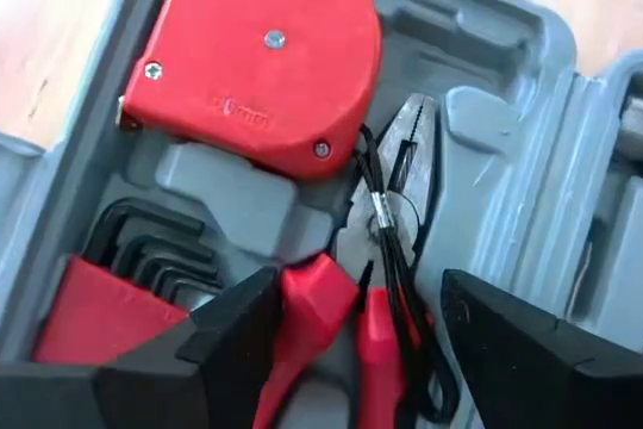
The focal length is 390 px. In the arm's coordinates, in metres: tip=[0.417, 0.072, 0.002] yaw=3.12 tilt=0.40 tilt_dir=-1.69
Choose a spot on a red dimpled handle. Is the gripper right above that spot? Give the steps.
Red dimpled handle: at (382, 380)
Where the gripper would land: (365, 285)
Error right in the picture: about 0.002 m
Error up in the picture: about -0.022 m
Picture right, in the arm's axes = (cos(yaw), sin(yaw)) = (cos(3.12), sin(3.12)) = (-1.000, 0.022)
Picture up, in the arm's axes = (-sin(yaw), cos(yaw)) = (-0.022, -1.000)
Move = error right * picture right + error up * picture up = 0.002 * (-1.000, 0.022) + (-0.022) * (-0.022, -1.000) = (-0.002, 0.022) m
Goal = tip + move = (0.417, 0.072) + (-0.002, 0.022) = (0.415, 0.094) m
Distance to move = sqrt((-0.002)^2 + 0.022^2) = 0.022 m
Lined up (within 0.02 m)? 0.022 >= 0.02, so no
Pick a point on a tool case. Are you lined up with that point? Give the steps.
Tool case: at (553, 213)
Where the gripper would land: (365, 285)
Error right in the picture: about 0.047 m
Error up in the picture: about 0.020 m
Picture right, in the arm's axes = (cos(yaw), sin(yaw)) = (cos(3.12), sin(3.12)) = (-1.000, 0.022)
Picture up, in the arm's axes = (-sin(yaw), cos(yaw)) = (-0.022, -1.000)
Move = error right * picture right + error up * picture up = 0.047 * (-1.000, 0.022) + 0.020 * (-0.022, -1.000) = (-0.047, -0.019) m
Goal = tip + move = (0.417, 0.072) + (-0.047, -0.019) = (0.370, 0.053) m
Distance to move = sqrt((-0.047)^2 + (-0.019)^2) = 0.051 m
Lined up (within 0.02 m)? 0.051 >= 0.02, so no
